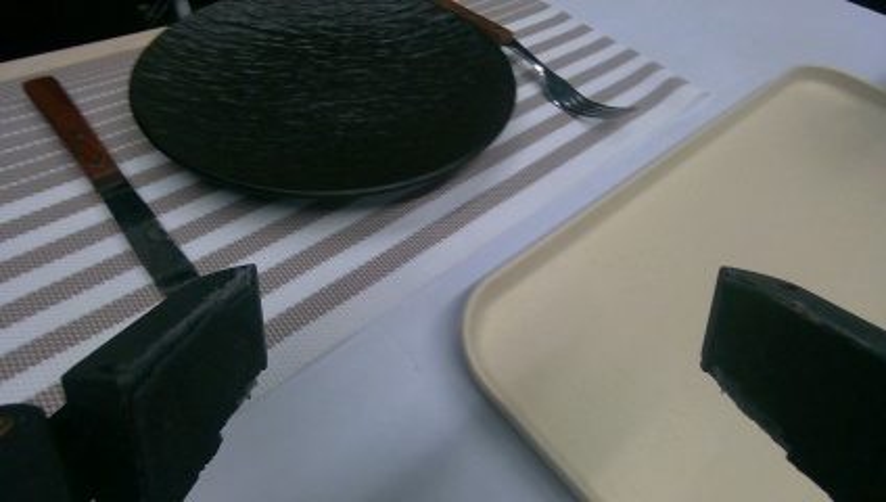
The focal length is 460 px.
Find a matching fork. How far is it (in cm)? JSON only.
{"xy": [565, 97], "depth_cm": 30.1}
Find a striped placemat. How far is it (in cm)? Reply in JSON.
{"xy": [345, 256], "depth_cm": 20.5}
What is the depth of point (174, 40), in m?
0.262
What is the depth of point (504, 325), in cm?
18.8
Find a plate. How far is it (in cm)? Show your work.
Position in the image: (312, 99)
Opposite edges: (130, 98), (513, 98)
Apparent size = 513 - 130 = 383 px
Physical size ≈ 19.8 cm
Distance = focal length * physical size / apparent size = 460 * 19.8 / 383 = 23.8 cm
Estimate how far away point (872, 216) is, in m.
0.257
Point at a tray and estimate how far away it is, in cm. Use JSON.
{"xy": [761, 201], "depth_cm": 25.4}
